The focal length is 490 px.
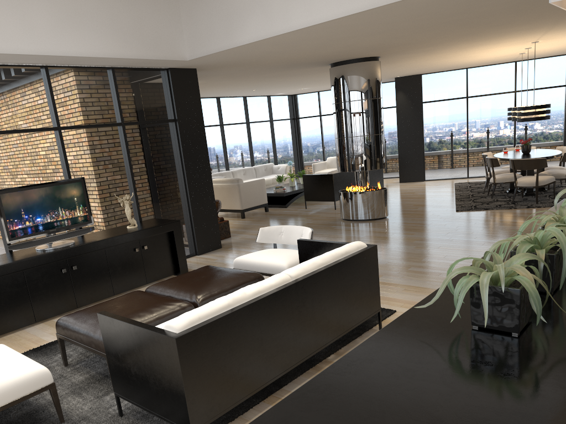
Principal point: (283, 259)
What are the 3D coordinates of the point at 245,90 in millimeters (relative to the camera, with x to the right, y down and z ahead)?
(-899, -4006, 11591)

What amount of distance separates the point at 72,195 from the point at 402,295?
3.83 m

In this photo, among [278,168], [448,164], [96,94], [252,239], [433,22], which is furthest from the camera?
[278,168]

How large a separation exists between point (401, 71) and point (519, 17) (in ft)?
17.8

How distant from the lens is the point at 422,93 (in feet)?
41.3

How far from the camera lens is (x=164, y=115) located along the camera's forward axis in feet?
22.9

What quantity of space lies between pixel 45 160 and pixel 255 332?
4.18m

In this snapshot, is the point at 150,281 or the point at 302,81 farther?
the point at 302,81

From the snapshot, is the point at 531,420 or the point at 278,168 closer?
the point at 531,420

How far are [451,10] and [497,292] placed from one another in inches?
183

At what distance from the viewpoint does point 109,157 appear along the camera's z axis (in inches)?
251

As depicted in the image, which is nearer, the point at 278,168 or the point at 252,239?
the point at 252,239

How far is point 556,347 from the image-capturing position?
1.35 metres

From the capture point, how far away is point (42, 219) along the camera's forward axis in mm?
5351

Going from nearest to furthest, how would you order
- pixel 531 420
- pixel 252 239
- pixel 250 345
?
pixel 531 420
pixel 250 345
pixel 252 239

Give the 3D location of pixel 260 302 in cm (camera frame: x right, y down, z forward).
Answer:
(-14, 27, 298)

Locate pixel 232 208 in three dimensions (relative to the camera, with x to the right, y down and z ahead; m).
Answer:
(-1.08, -1.08, 10.50)

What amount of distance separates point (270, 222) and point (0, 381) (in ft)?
23.0

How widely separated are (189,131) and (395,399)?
6607 millimetres

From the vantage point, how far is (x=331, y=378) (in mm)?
1312

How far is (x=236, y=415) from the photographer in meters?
3.10

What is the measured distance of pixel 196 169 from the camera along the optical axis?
24.1 feet

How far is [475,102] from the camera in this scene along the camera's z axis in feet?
40.3
